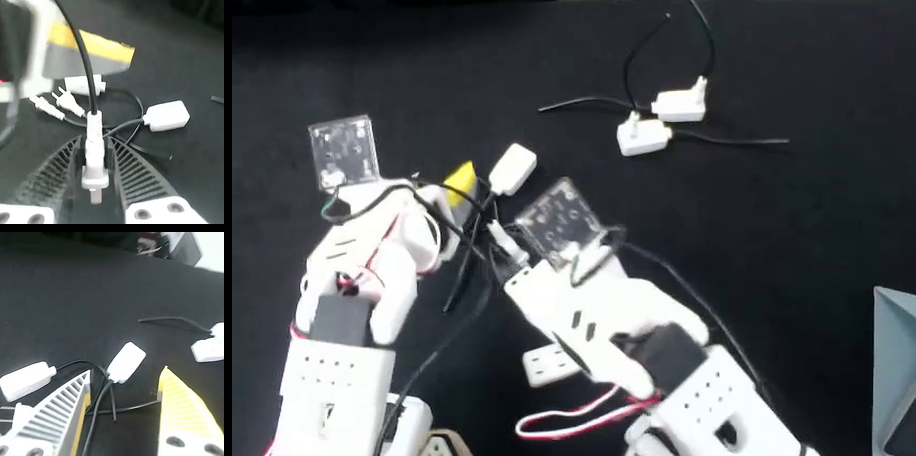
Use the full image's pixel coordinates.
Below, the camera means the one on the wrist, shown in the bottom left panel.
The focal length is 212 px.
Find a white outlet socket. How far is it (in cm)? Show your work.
Position in the image: (126, 362)
Edges: (115, 356), (134, 371)
Size in pixels = √((134 − 115)² + (371 − 356)²) = 24 px
Actual size ≈ 3.2 cm
Depth = focal length × actual size ÷ size in pixels = 212 × 3.2 ÷ 24 = 28.3 cm
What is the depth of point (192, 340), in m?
0.347
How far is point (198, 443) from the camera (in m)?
0.072
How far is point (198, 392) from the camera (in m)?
0.302
